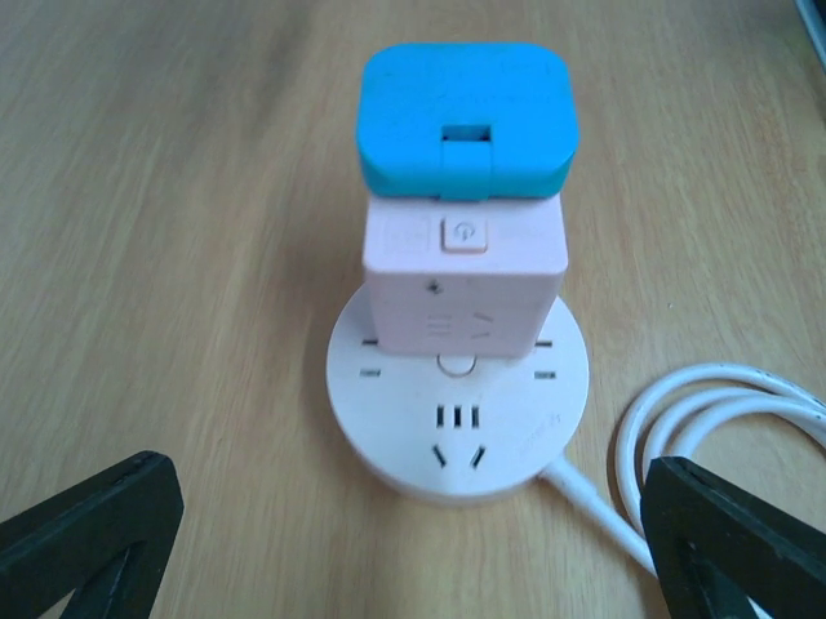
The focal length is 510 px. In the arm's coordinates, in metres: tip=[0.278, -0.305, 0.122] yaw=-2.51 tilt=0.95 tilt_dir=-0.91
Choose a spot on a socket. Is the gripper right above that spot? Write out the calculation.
Socket: pixel (458, 426)
Where the gripper would land: (424, 533)
Gap right in the image ≈ 0.012 m
Gap up in the image ≈ 0.033 m
Image right, in the arm's axes = (cos(yaw), sin(yaw)) = (cos(-2.51), sin(-2.51)) = (-0.807, -0.590)
Image up, in the arm's axes = (-sin(yaw), cos(yaw)) = (0.590, -0.807)
Move = gap right · image right + gap up · image up = 0.012 · (-0.807, -0.590) + 0.033 · (0.590, -0.807) = (0.010, -0.034) m
Target = tip + move = (0.278, -0.305) + (0.010, -0.034) = (0.288, -0.339) m
Distance to move = √(0.010² + (-0.034)²) = 0.035 m
Lined up (within 0.02 m)? 0.035 ≥ 0.02, so no
